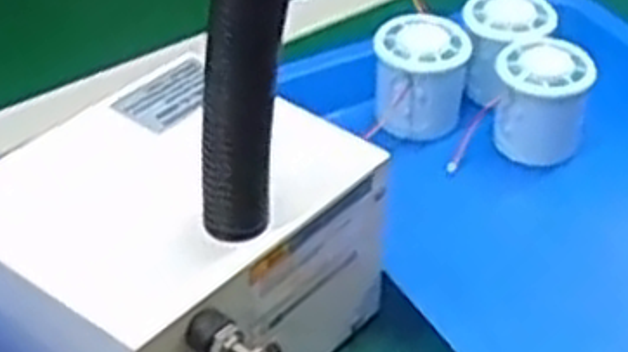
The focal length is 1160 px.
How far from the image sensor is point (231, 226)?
1.556ft

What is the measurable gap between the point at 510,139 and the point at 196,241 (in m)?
0.259

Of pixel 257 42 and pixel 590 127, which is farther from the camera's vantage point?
pixel 590 127

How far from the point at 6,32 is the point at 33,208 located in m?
0.726

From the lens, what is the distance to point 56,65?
119.9cm

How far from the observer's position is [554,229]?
67.9 centimetres

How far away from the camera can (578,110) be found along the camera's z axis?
661mm

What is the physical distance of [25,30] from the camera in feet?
3.887

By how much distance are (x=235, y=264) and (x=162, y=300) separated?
0.034 metres

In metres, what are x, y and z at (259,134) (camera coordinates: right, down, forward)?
(-0.021, -0.016, 0.455)

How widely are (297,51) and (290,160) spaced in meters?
0.235

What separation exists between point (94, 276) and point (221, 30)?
114 millimetres

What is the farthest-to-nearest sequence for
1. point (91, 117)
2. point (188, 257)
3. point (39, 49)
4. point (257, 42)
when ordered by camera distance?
point (39, 49) > point (91, 117) > point (188, 257) > point (257, 42)

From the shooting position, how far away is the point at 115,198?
0.504 metres

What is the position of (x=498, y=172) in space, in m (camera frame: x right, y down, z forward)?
(0.109, -0.002, 0.680)

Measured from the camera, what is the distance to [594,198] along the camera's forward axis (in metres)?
0.680

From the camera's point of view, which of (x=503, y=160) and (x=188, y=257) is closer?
(x=188, y=257)

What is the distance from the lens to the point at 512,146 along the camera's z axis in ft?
2.224

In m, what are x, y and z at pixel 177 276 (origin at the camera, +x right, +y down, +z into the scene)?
(-0.054, 0.040, 0.467)

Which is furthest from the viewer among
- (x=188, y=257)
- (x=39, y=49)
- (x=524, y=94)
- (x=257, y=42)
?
(x=39, y=49)

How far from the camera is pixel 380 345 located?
573 mm

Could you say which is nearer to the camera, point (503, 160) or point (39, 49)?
point (503, 160)

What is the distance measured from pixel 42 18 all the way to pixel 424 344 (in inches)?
28.58
